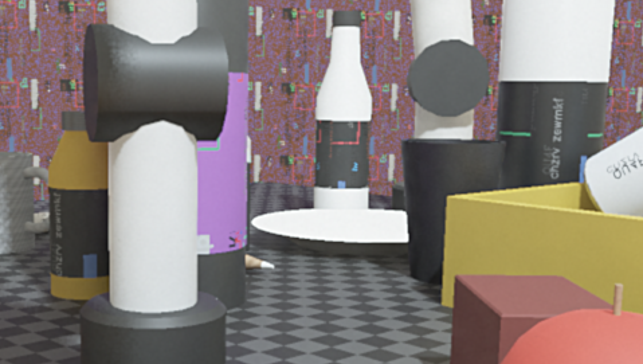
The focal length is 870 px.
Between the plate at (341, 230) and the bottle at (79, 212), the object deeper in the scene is the plate.
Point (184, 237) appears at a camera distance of 428 millimetres.
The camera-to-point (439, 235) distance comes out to 665 millimetres.
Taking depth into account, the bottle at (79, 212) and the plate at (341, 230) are 373 millimetres apart.
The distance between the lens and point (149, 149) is 414 millimetres.
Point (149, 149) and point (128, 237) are 44 millimetres apart.
